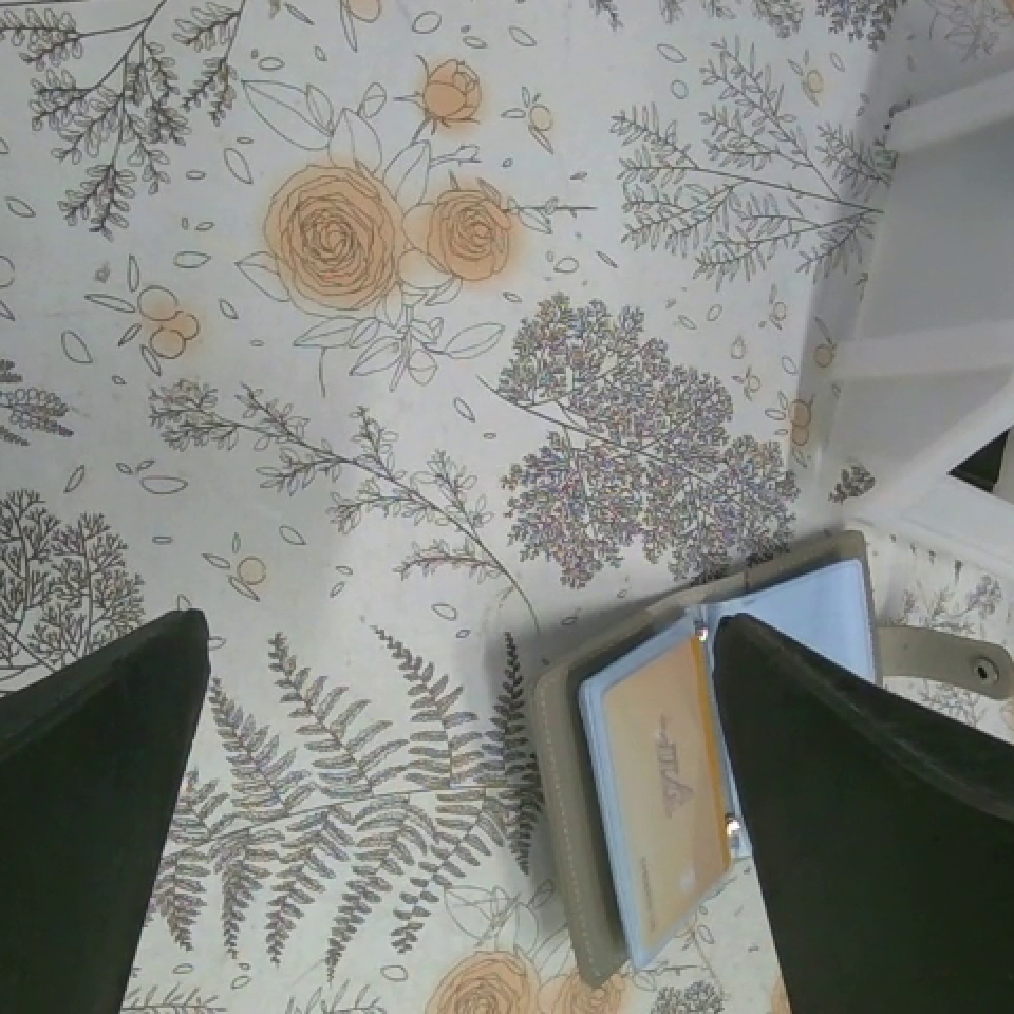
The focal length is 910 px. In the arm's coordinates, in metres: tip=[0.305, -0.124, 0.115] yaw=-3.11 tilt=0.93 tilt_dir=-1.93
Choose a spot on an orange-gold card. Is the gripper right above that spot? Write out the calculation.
Orange-gold card: at (660, 702)
Going straight down, the gripper lands at: (284, 572)
Gap right in the image ≈ 0.113 m
Gap up in the image ≈ -0.043 m
Image right, in the arm's axes = (cos(yaw), sin(yaw)) = (cos(-3.11), sin(-3.11)) = (-1.000, -0.032)
Image up, in the arm's axes = (-sin(yaw), cos(yaw)) = (0.032, -1.000)
Move = gap right × image right + gap up × image up = 0.113 × (-1.000, -0.032) + (-0.043) × (0.032, -1.000) = (-0.114, 0.039) m
Target = tip + move = (0.305, -0.124) + (-0.114, 0.039) = (0.191, -0.085) m
Length of the move = √((-0.114)² + 0.039²) = 0.120 m
Lined up (within 0.02 m)? 0.120 ≥ 0.02, so no
